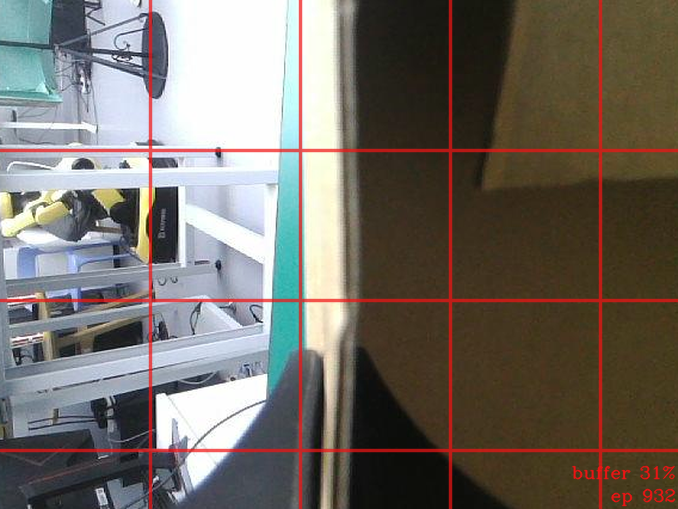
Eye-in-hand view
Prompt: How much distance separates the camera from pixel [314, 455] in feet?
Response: 0.3 ft

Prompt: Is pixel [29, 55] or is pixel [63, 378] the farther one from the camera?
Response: pixel [29, 55]

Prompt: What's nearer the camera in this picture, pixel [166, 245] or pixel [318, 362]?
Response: pixel [318, 362]

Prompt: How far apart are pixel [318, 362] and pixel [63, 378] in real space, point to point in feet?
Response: 7.0 ft

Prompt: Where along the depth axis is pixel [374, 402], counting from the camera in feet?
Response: 0.3 ft

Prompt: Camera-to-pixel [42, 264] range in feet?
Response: 13.0 ft

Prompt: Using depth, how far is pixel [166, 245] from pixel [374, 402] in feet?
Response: 12.0 ft

